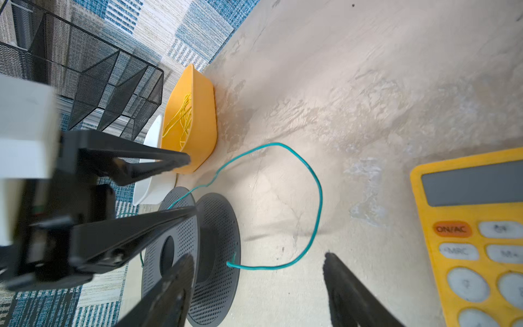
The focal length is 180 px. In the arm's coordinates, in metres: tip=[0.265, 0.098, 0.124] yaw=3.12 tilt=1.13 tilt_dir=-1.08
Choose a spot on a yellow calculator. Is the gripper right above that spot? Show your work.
Yellow calculator: pixel (467, 226)
Going straight down, the gripper lands at: (346, 259)
Offset right in the image: about 0.083 m
Offset up in the image: about 0.018 m
Image right, in the arm's axes = (cos(yaw), sin(yaw)) = (cos(3.12), sin(3.12)) = (-1.000, 0.022)
Image up, in the arm's axes = (-sin(yaw), cos(yaw)) = (-0.022, -1.000)
Move = offset right * image right + offset up * image up = 0.083 * (-1.000, 0.022) + 0.018 * (-0.022, -1.000) = (-0.083, -0.016) m
New position = tip + move = (0.265, 0.098) + (-0.083, -0.016) = (0.182, 0.082) m
Distance to move = sqrt((-0.083)^2 + (-0.016)^2) = 0.085 m
Lined up (within 0.02 m)? 0.085 >= 0.02, so no
